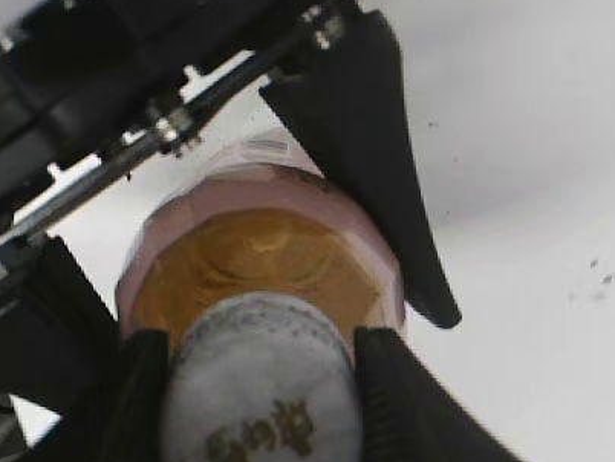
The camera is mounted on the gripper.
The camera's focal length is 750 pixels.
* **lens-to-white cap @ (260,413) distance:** 99 millimeters
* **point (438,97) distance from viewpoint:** 310 millimeters
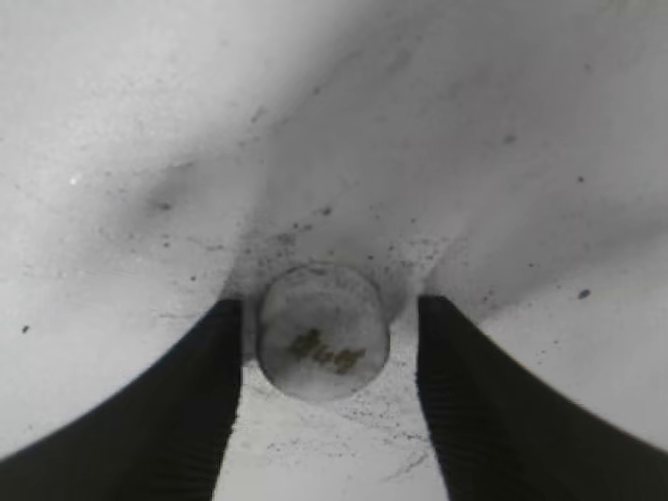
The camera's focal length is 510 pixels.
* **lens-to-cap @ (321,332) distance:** 104 millimeters
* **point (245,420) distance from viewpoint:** 131 millimeters
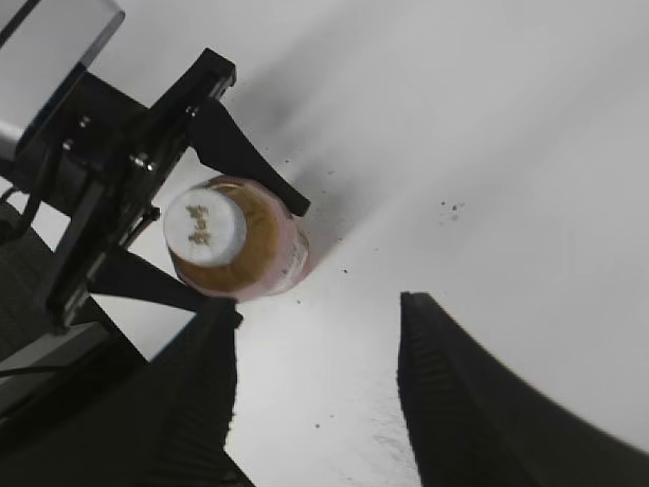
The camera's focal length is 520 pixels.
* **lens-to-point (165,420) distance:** 73 millimeters
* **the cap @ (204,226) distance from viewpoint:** 197 millimeters
